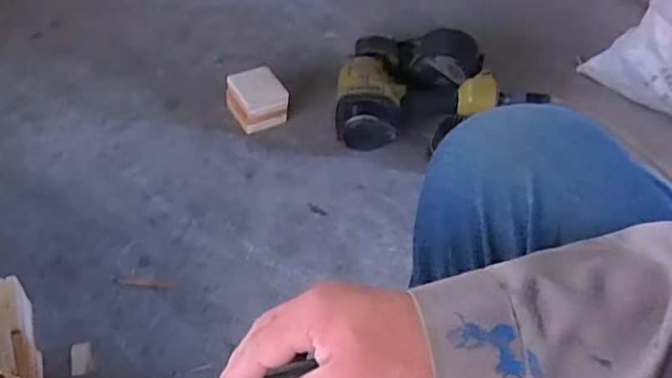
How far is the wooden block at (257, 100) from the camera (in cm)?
109.7
